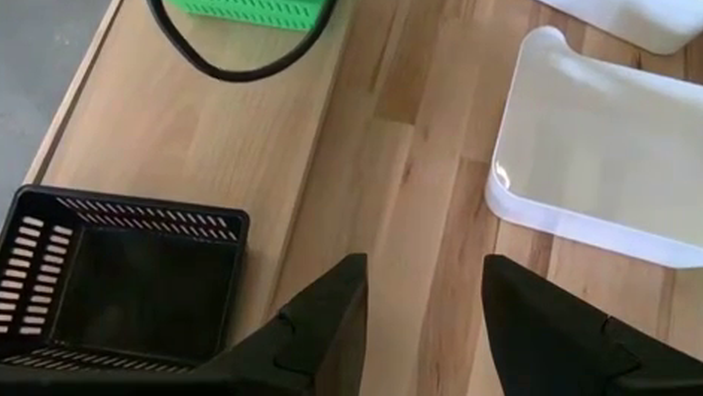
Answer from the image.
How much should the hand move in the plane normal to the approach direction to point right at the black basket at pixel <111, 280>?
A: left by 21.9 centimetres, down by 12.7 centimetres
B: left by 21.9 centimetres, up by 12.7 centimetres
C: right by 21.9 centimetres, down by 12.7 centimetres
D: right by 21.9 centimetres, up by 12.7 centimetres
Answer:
A
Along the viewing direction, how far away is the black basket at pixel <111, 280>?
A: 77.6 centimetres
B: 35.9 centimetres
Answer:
B
